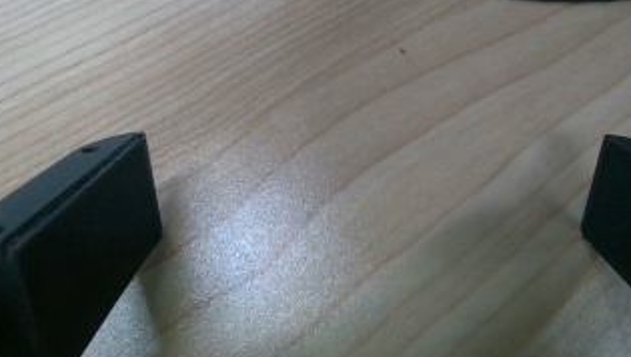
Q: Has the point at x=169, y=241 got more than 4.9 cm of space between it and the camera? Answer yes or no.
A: Yes.
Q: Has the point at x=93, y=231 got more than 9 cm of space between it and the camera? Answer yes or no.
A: No.
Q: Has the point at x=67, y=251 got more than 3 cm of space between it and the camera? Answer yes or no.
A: Yes.
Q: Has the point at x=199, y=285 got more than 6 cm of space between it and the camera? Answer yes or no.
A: Yes.
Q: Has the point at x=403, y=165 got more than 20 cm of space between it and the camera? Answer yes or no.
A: No.
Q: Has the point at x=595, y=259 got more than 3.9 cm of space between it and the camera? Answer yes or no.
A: Yes.
